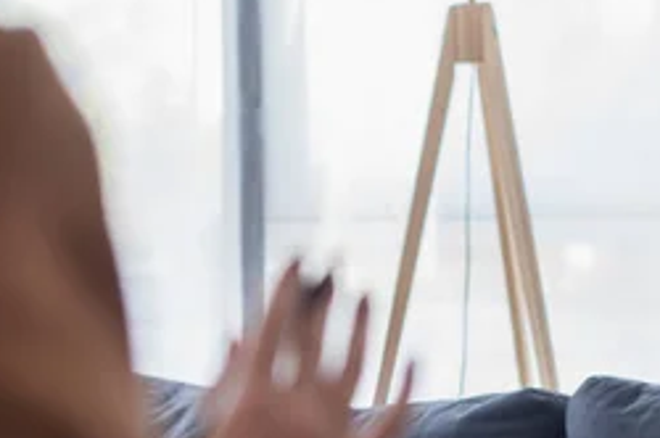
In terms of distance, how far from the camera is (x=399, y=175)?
4260mm

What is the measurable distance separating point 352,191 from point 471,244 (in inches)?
10.7

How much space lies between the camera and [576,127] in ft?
13.5

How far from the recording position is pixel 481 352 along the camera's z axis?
13.7ft

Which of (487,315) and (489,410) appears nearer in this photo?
(489,410)

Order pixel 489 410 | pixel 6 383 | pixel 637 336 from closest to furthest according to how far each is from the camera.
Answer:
pixel 6 383
pixel 489 410
pixel 637 336

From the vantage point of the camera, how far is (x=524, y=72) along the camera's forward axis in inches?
163

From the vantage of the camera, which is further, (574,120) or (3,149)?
(574,120)

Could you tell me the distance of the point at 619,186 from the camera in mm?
4049

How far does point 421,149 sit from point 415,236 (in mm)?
270

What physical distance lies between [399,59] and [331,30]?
0.16 metres

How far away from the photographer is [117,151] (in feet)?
14.1

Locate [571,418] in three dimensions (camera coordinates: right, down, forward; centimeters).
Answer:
(33, 27, 302)

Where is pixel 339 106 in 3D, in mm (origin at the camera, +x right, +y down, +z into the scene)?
(18, -219, 4317)

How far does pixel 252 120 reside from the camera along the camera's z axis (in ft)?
14.4

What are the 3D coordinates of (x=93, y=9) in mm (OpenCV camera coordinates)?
(-459, -408, 4317)

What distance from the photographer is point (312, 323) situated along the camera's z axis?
76 cm

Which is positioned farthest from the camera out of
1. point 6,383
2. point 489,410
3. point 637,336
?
point 637,336

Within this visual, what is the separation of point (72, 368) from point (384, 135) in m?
3.71

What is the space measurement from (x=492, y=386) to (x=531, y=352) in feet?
0.58

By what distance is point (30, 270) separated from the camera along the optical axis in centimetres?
57

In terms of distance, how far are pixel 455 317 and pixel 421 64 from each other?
49 cm

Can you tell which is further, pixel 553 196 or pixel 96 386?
pixel 553 196
